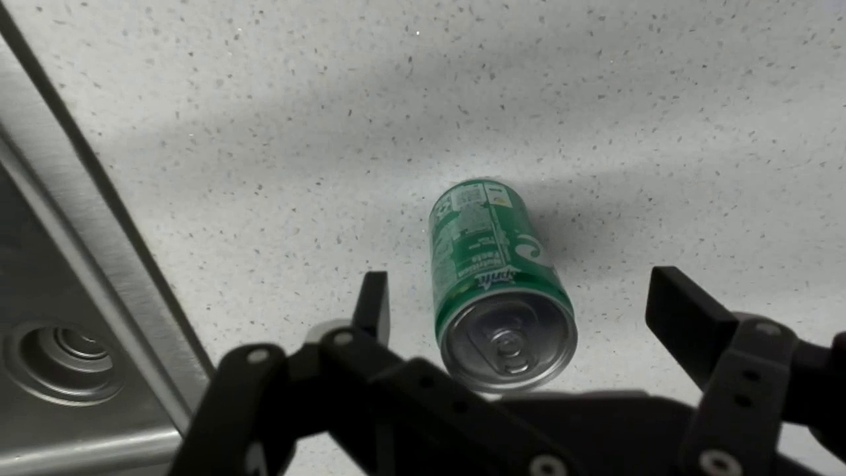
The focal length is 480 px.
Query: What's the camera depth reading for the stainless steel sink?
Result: 51.9 centimetres, roughly.
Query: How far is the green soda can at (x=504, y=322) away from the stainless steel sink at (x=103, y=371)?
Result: Approximately 51.7 centimetres.
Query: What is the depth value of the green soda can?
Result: It's 18.5 centimetres away.
